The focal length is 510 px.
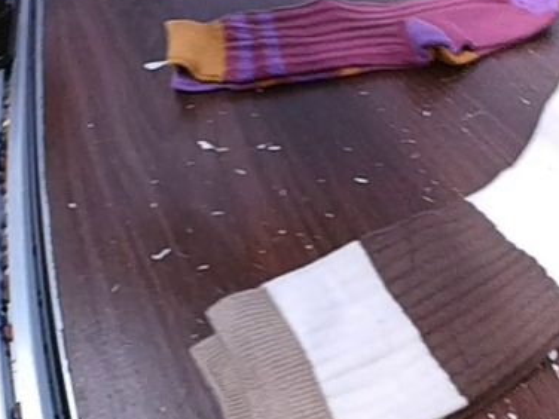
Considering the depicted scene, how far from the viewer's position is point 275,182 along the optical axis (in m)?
0.250

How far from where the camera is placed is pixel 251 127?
0.281 meters

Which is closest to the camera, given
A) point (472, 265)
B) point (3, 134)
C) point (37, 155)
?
point (472, 265)

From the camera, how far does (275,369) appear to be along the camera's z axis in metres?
0.175

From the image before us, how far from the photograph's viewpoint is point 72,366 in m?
0.189

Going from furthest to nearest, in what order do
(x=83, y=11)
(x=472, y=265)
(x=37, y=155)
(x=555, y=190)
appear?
(x=83, y=11), (x=37, y=155), (x=555, y=190), (x=472, y=265)

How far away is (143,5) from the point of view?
413 mm

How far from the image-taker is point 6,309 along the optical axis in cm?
21.6

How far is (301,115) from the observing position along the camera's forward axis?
0.934 feet

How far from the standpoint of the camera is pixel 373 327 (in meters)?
0.184

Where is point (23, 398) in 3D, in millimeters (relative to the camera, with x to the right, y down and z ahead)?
(-105, 76, 178)

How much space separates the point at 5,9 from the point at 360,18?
0.330 metres

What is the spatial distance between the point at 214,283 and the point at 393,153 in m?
0.115

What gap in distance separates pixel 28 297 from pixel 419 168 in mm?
201

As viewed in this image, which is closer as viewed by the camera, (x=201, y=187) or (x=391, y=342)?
(x=391, y=342)

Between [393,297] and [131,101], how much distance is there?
20.8cm

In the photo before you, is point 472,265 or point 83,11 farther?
point 83,11

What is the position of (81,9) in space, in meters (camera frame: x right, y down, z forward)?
(-0.183, -0.192, 0.427)

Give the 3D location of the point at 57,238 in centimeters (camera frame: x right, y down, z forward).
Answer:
(-11.1, 1.3, 23.6)

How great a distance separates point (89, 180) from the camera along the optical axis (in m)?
0.263

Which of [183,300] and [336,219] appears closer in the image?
[183,300]

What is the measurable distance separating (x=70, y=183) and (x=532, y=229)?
237mm

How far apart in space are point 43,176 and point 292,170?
0.142m
